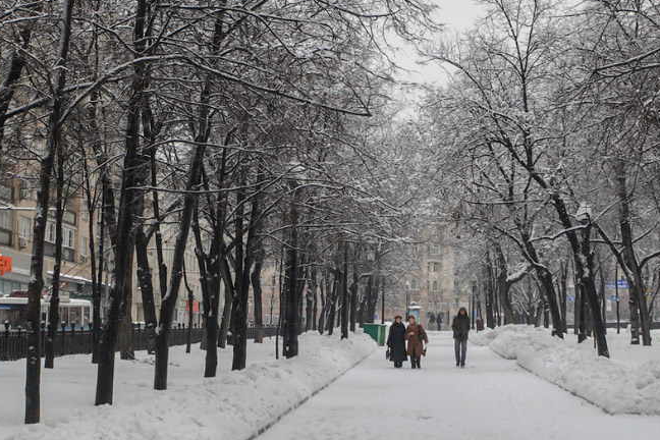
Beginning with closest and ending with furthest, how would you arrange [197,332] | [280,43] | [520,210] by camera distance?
[280,43]
[520,210]
[197,332]

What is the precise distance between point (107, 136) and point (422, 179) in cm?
1568

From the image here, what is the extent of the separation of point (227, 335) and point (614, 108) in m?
32.9

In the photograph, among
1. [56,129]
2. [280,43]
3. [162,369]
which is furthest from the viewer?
[162,369]

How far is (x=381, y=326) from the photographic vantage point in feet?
166

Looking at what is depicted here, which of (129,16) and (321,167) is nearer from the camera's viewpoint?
(129,16)

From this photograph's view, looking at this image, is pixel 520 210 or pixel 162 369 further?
pixel 520 210

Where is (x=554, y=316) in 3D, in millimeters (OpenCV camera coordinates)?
(8171, 3493, 34967)

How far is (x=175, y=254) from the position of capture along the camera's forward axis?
16920mm

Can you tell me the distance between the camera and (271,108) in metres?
13.4

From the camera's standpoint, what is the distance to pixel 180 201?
18.7 meters

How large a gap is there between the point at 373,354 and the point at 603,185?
1485 centimetres

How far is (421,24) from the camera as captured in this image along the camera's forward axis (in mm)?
11680

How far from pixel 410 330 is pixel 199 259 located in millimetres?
7818

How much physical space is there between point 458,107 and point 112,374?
18.7 metres

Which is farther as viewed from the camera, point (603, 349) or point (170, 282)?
point (603, 349)

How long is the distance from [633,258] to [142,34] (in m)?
25.0

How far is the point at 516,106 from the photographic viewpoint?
29.8 metres

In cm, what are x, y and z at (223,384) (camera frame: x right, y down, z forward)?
(-160, 246, 1447)

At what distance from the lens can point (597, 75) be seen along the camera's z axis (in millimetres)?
14812

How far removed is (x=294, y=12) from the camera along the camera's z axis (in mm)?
14667

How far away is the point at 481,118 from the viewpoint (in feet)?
92.8

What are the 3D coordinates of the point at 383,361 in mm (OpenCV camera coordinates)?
(2003, 5274, 36079)
